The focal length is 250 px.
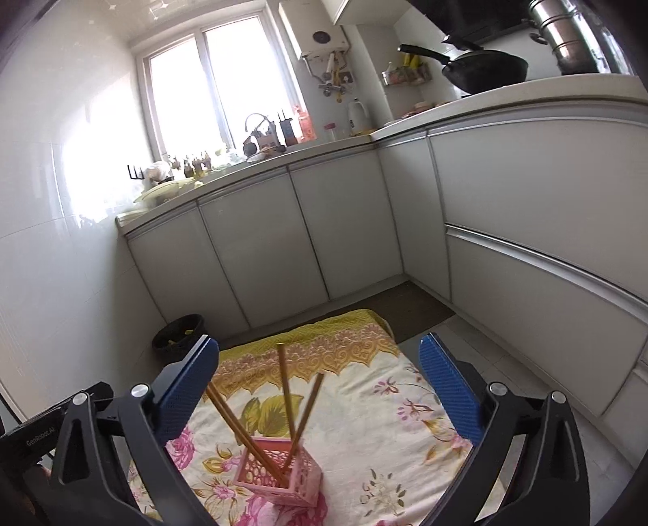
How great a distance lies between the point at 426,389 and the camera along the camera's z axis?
362 millimetres

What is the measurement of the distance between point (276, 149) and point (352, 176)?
1.832 feet

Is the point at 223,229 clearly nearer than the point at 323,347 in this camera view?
No

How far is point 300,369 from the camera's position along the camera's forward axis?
492mm

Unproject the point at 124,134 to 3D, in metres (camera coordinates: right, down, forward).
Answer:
(-1.149, -0.755, 0.950)

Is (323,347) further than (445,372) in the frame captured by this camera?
Yes

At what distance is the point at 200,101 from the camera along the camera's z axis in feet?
4.347

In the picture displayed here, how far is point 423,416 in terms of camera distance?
0.311m

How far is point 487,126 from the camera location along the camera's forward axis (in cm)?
43.0

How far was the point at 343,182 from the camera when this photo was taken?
1038mm

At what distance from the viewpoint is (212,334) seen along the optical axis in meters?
1.094

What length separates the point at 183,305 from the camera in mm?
1021

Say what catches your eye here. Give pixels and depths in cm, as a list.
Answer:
- pink holder [280, 474]: 22.8 cm
- floral cloth [389, 409]: 34.5 cm

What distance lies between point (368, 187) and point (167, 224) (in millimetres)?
895

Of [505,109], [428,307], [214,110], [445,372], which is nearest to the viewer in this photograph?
[445,372]

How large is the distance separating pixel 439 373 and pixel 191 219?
1.059 meters

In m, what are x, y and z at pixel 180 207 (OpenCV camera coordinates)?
(-0.597, -0.235, 0.904)

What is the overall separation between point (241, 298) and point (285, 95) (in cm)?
136.0
